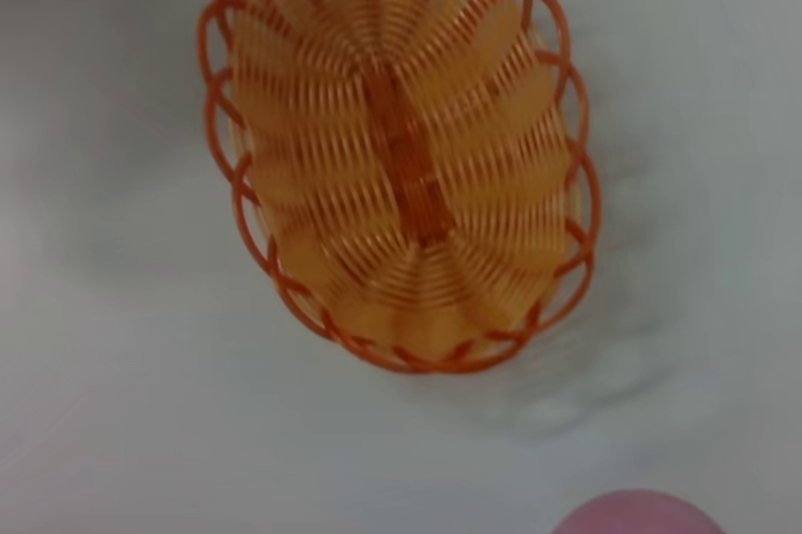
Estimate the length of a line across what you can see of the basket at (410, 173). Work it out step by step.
Actual size ≈ 14.0 cm
Edge pixels: (212, 152), (588, 118)
Apparent size = √((588 − 212)² + (152 − 118)²) = 378 px
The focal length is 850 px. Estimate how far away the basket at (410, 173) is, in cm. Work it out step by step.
Distance = focal length × actual size / apparent size = 850 × 14.0 / 378 = 31.5 cm
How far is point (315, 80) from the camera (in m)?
0.318
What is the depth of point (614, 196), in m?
0.320
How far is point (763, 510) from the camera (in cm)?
28.8
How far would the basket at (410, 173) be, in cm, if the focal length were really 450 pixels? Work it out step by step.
Distance = focal length × actual size / apparent size = 450 × 14.0 / 378 = 16.7 cm
